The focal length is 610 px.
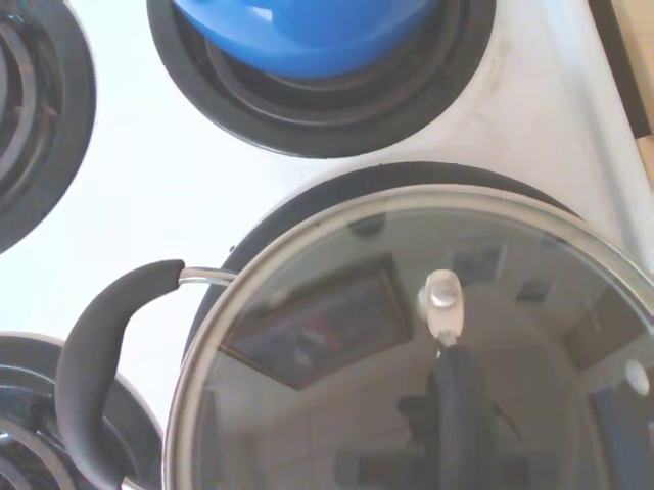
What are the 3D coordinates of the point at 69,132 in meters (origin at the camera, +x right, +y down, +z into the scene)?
(-0.145, -0.063, 0.336)

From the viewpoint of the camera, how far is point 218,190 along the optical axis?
33.6 centimetres

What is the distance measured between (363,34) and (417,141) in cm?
7.0

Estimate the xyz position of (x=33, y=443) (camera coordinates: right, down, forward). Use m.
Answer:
(-0.149, 0.096, 0.304)

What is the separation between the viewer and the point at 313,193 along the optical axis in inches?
13.16

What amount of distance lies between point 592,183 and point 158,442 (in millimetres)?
271

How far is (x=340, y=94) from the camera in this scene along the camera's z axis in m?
0.336

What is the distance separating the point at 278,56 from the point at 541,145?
15.3 centimetres

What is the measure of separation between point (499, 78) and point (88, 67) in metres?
0.229

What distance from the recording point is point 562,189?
0.341m

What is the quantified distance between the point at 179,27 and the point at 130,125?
0.061 metres

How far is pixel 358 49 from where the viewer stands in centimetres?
30.5

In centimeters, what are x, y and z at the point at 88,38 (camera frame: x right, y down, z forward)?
(-13.7, -11.7, 34.3)

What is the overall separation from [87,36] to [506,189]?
0.808 feet

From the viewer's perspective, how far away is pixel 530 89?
34.7 centimetres

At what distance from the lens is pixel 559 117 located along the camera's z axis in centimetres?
34.6

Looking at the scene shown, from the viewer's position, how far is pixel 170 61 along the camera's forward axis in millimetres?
341

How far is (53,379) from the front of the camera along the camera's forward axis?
1.031ft
